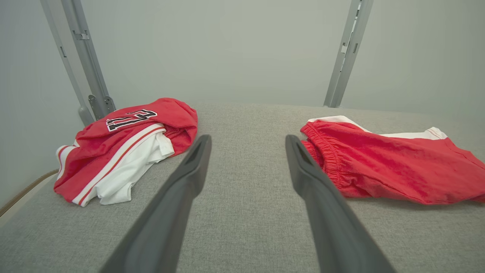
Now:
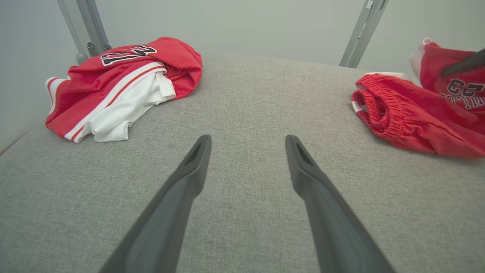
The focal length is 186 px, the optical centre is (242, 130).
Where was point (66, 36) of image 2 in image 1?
[69, 92]
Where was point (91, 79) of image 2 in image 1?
[97, 144]
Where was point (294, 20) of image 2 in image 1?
[279, 67]
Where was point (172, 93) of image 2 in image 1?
[171, 151]
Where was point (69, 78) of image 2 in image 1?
[78, 145]
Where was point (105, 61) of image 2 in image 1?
[110, 127]
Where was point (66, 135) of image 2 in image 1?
[73, 200]
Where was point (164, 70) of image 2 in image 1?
[163, 130]
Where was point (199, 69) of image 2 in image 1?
[195, 127]
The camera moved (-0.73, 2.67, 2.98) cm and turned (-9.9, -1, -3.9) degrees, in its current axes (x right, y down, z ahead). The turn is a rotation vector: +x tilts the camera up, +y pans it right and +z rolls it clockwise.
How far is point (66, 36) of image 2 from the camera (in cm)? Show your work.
Same point in image 1: (69, 92)
Lens distortion: too large to triangulate
Depth ≈ 59.0 cm
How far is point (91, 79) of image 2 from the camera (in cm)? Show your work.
Same point in image 1: (97, 144)
Lens distortion: too large to triangulate
Depth ≈ 23.6 cm
